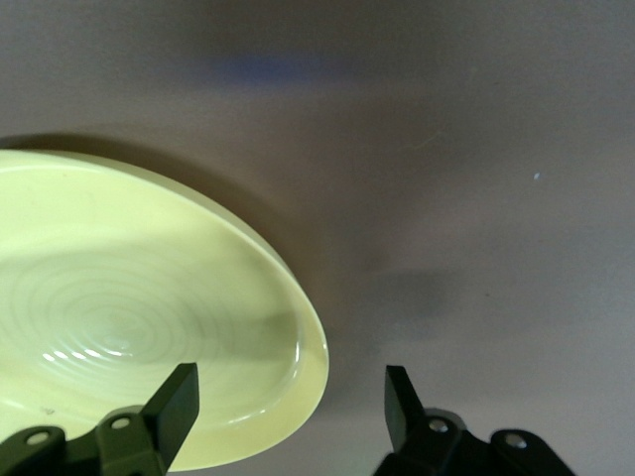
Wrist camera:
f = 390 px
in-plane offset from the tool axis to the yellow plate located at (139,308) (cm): 6.5 to the left and 3.1 up
